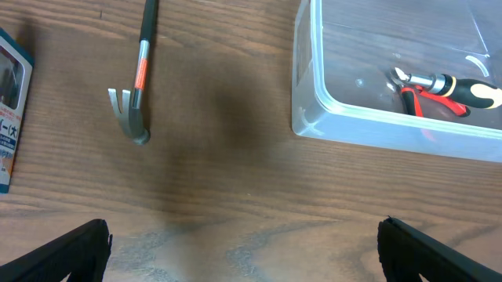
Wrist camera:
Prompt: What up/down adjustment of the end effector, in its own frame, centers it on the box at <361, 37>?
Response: 48mm up

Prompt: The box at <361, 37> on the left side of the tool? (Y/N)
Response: N

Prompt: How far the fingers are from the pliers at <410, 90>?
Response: 288mm

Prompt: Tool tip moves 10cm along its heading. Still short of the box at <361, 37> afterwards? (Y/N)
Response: Y

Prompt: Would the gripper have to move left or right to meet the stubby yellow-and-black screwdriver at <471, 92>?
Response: right

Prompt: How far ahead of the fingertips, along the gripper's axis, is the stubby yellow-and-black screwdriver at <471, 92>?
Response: 213mm

